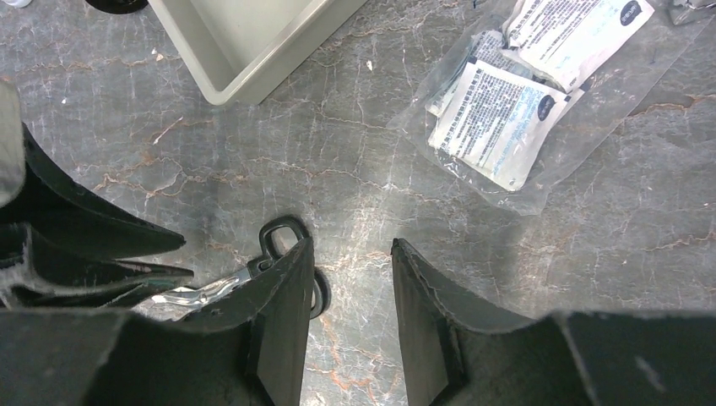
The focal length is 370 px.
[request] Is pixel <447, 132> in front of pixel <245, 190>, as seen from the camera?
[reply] Yes.
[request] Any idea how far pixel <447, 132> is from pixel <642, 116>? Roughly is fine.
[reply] Roughly 8 cm.
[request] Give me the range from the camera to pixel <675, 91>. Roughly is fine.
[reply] Roughly 16 cm.
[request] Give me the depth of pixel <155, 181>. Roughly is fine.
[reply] Roughly 27 cm.
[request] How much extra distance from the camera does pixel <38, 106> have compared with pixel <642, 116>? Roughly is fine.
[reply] Roughly 15 cm.
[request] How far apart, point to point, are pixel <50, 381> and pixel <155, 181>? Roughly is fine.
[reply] Roughly 27 cm.
